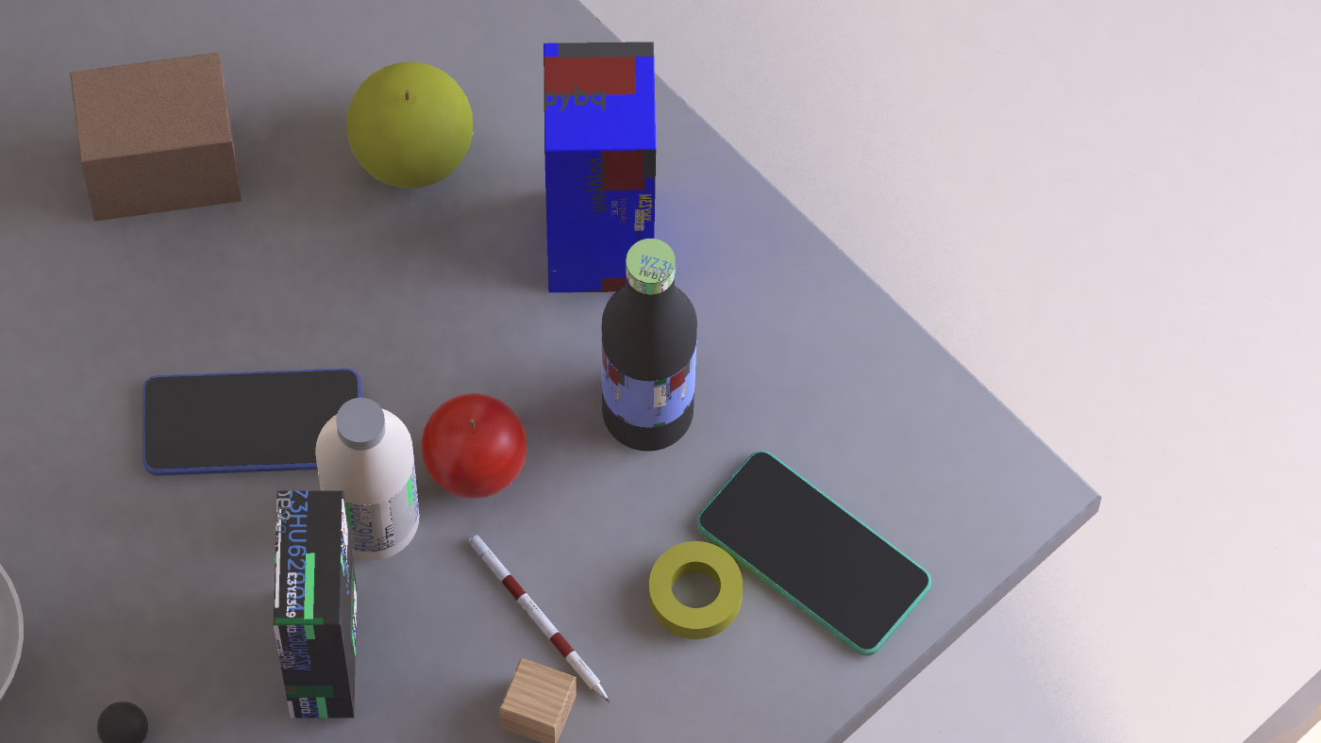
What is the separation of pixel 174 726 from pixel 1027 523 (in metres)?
0.564

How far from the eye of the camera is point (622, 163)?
2.981 m

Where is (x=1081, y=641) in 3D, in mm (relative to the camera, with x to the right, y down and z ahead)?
(344, 221, 3900)

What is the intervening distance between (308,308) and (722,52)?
1.028 meters

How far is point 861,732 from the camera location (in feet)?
12.686

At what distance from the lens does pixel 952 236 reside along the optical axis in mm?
4044

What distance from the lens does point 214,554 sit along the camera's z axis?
3.082m

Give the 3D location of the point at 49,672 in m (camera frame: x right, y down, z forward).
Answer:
(-0.390, 0.192, 3.049)

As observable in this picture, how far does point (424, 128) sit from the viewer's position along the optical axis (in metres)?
3.125

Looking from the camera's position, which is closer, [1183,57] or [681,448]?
[681,448]

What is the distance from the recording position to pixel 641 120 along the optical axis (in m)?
2.971

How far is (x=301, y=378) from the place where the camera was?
3123 millimetres

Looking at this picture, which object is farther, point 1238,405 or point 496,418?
point 1238,405

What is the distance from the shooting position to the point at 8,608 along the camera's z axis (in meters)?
3.028

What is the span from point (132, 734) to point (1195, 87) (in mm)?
1435

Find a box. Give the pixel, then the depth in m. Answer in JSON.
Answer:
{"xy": [155, 136], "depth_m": 3.100}

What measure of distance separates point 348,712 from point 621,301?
0.318 meters
